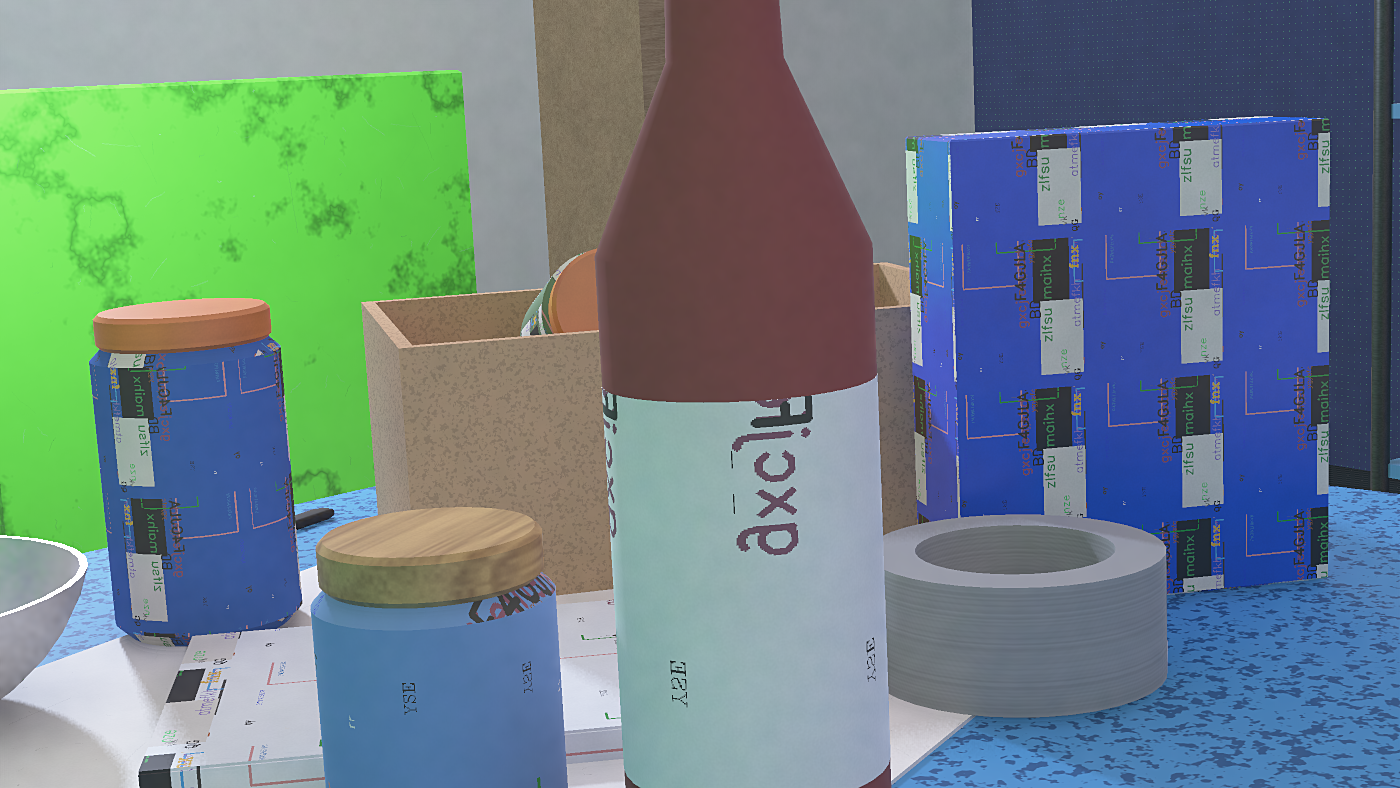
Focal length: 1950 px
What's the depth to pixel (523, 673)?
22.4 in
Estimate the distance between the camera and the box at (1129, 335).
32.4 in
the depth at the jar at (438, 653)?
21.8 in
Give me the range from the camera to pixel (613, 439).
20.7 in
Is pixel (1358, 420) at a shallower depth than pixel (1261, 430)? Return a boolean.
false
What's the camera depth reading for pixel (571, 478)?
34.9 in
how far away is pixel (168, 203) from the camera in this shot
84.7 in
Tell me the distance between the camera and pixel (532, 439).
34.6 in
